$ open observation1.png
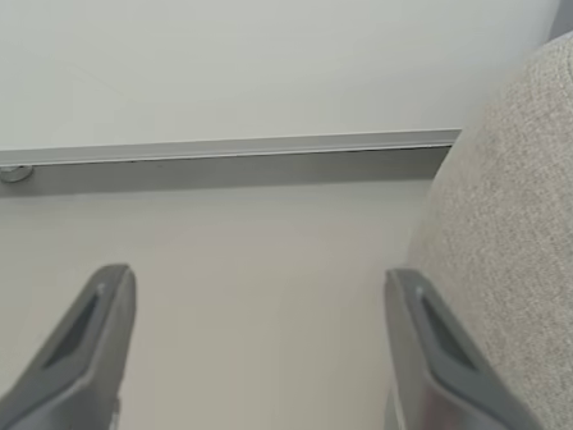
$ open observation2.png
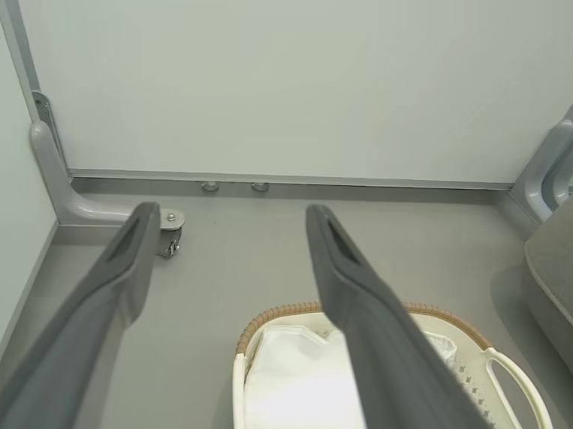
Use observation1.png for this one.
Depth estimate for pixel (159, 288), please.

0.574 m.

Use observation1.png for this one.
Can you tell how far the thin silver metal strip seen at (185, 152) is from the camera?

0.610 m.

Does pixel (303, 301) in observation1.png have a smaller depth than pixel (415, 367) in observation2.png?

Nope.

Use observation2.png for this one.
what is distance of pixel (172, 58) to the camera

0.529 m.

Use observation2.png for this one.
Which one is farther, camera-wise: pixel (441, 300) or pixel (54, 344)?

Pixel (441, 300).

